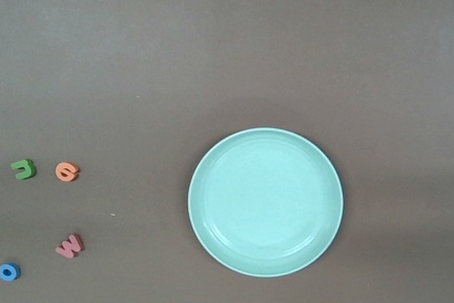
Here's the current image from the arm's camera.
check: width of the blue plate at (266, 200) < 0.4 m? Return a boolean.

True

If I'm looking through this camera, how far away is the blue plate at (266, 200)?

Depth: 54.0 cm.

